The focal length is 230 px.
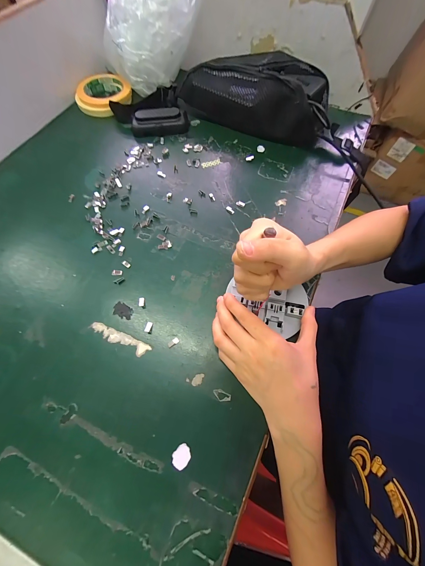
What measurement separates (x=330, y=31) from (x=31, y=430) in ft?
2.350

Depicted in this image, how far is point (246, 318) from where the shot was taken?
0.245 meters

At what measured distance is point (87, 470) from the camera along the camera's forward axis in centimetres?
22.3

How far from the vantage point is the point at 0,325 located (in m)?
0.290

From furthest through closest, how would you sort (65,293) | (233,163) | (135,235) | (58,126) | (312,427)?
(58,126)
(233,163)
(135,235)
(65,293)
(312,427)

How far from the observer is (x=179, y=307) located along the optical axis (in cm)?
30.0

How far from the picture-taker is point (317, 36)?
0.402m

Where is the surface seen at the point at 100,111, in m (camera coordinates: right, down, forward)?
(-0.222, -0.340, 0.463)

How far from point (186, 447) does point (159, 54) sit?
2.059 ft

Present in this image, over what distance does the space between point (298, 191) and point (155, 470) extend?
0.425 metres

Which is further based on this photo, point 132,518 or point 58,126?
point 58,126

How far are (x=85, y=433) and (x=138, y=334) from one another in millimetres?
113

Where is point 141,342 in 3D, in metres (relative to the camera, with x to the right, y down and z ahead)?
(-0.087, 0.073, 0.278)

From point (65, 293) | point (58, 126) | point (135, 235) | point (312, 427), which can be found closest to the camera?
point (312, 427)

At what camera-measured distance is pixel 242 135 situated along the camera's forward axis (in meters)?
0.441

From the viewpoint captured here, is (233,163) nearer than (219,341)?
No

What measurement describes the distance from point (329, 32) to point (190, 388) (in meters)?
0.604

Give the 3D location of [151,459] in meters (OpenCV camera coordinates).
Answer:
(-0.062, 0.181, 0.227)

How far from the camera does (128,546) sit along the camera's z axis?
19.6 cm

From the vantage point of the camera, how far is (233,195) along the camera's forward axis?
0.375 m

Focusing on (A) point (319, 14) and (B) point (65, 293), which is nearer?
(B) point (65, 293)

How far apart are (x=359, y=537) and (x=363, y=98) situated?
64.8cm

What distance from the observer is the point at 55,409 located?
24.8cm
